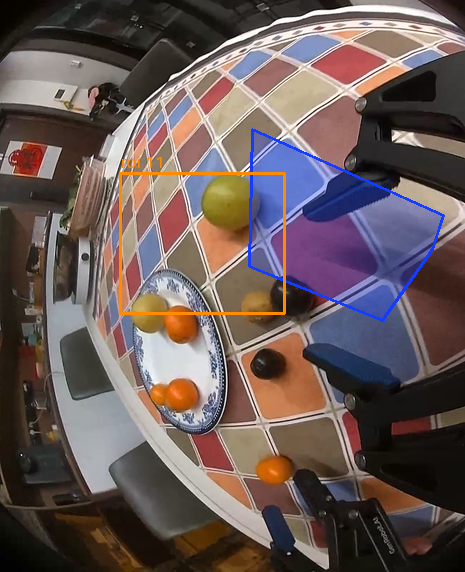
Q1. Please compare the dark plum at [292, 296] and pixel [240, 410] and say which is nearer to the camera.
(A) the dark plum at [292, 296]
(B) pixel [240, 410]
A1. (A)

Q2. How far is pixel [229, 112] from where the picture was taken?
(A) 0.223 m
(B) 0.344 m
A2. (A)

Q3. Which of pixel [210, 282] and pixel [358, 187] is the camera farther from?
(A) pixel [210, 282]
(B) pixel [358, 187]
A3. (A)

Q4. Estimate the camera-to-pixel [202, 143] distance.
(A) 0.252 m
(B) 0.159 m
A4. (A)

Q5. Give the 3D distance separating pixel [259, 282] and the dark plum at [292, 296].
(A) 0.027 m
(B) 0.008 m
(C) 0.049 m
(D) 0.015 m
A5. (C)

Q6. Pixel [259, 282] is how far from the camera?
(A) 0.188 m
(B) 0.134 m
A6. (A)

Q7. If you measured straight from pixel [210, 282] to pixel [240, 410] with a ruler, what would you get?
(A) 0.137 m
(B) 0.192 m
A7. (A)

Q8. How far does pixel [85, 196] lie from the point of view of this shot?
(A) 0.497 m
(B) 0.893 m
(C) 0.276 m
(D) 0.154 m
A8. (A)

